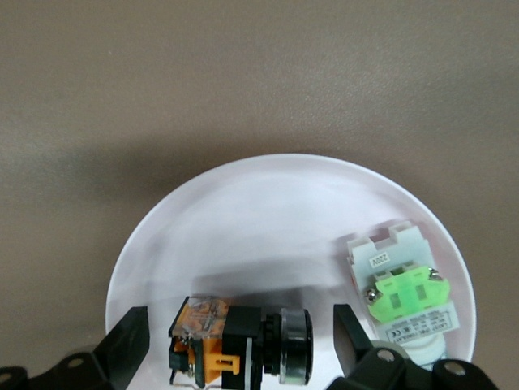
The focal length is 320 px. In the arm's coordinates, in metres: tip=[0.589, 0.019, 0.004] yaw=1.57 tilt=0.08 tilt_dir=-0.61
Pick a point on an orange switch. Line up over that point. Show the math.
Orange switch: pixel (235, 344)
Spot straight below the gripper: (240, 310)
Offset right in the picture ≈ 0.000 m
Offset up in the picture ≈ -0.003 m
Picture right, in the arm's axes = (cos(yaw), sin(yaw)) = (cos(1.57), sin(1.57)) = (0.001, 1.000)
Picture up, in the arm's axes = (-sin(yaw), cos(yaw)) = (-1.000, 0.001)
Move = offset right × picture right + offset up × picture up = 0.000 × (0.001, 1.000) + (-0.003) × (-1.000, 0.001) = (0.003, 0.000) m
Target = tip + move = (0.589, 0.019) + (0.003, 0.000) = (0.592, 0.019) m
Distance to move = √(0.003² + 0.000²) = 0.003 m
Lined up before moving (within 0.02 m)? 0.003 < 0.02, so yes
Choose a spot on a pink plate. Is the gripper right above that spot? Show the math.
Pink plate: pixel (268, 203)
Spot straight below the gripper: (240, 310)
Offset right in the picture ≈ 0.014 m
Offset up in the picture ≈ 0.056 m
Picture right, in the arm's axes = (cos(yaw), sin(yaw)) = (cos(1.57), sin(1.57)) = (0.001, 1.000)
Picture up, in the arm's axes = (-sin(yaw), cos(yaw)) = (-1.000, 0.001)
Move = offset right × picture right + offset up × picture up = 0.014 × (0.001, 1.000) + 0.056 × (-1.000, 0.001) = (-0.056, 0.014) m
Target = tip + move = (0.589, 0.019) + (-0.056, 0.014) = (0.533, 0.033) m
Distance to move = √((-0.056)² + 0.014²) = 0.058 m
Lined up (within 0.02 m)? 0.058 ≥ 0.02, so no
